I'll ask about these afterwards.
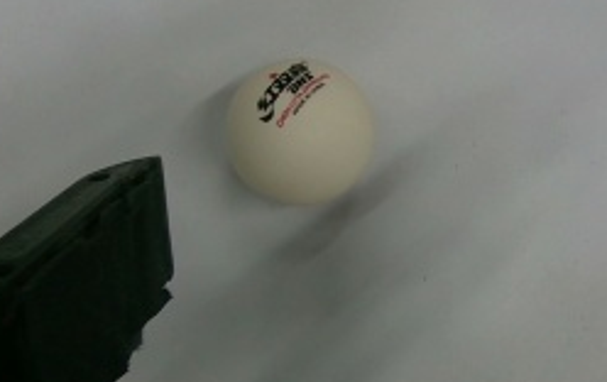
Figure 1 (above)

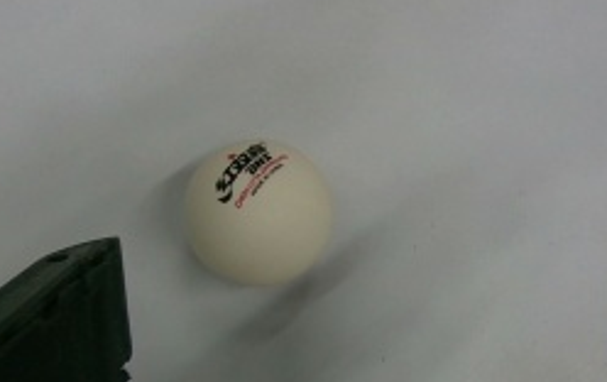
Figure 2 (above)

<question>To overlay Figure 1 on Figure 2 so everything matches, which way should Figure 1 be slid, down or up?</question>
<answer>down</answer>
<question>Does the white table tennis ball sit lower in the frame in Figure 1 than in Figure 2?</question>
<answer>no</answer>
